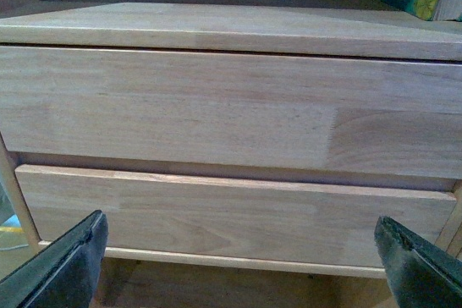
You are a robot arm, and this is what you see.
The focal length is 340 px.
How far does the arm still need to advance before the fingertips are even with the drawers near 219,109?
Approx. 26.1cm.
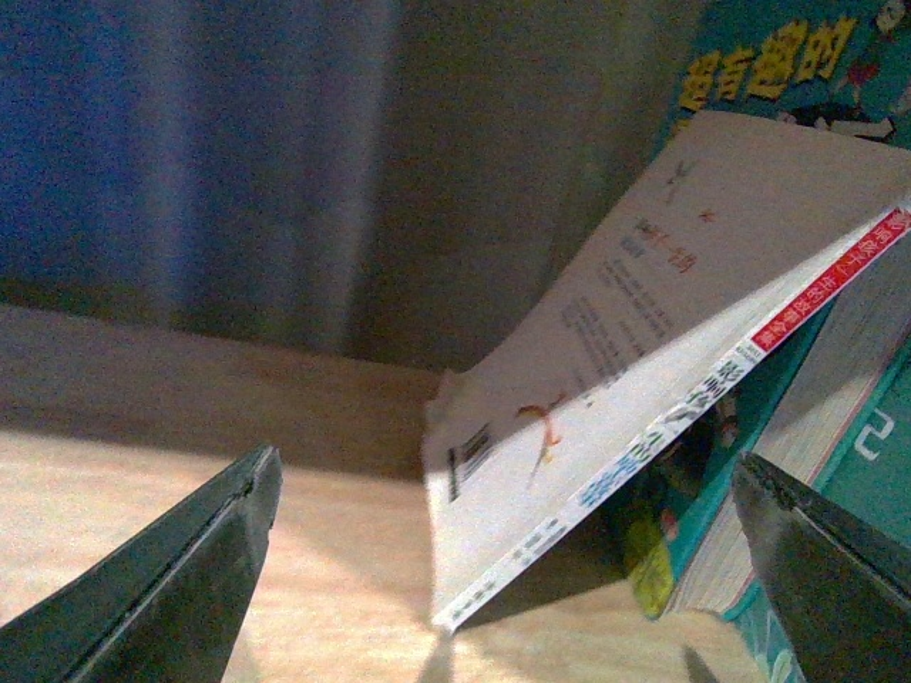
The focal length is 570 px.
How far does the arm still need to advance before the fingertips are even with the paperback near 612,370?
Approx. 9.5cm.
